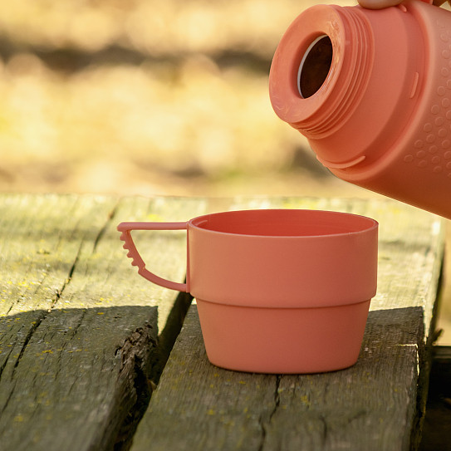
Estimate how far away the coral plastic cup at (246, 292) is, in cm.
192.8
